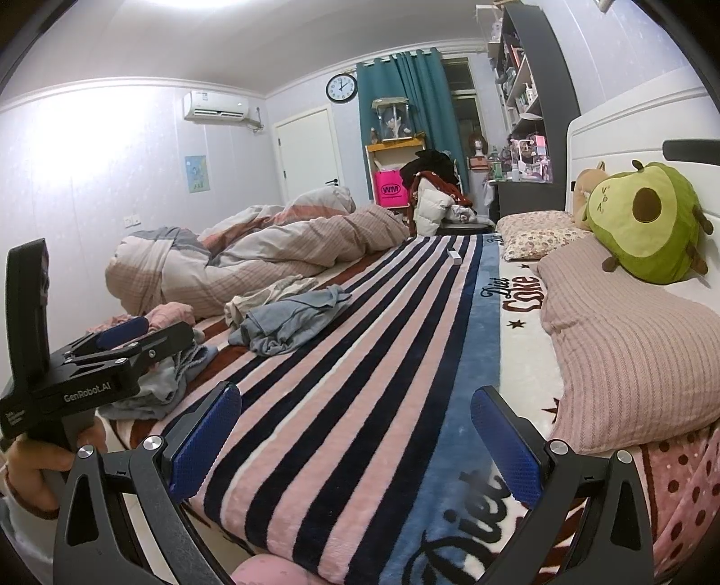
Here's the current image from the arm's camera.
- distance camera to the point at (235, 280) (cm): 77.7
- distance camera to the crumpled grey-blue garment at (293, 324) (cm): 55.9
- distance camera to the striped blanket at (360, 360) (cm): 47.2
- distance camera to the point at (279, 419) (cm): 35.5
- distance camera to the point at (476, 121) (cm): 232.7
- distance camera to the point at (472, 347) (cm): 44.9
- Distance (the striped blanket at (360, 360), the point at (476, 121)) (cm): 313.2
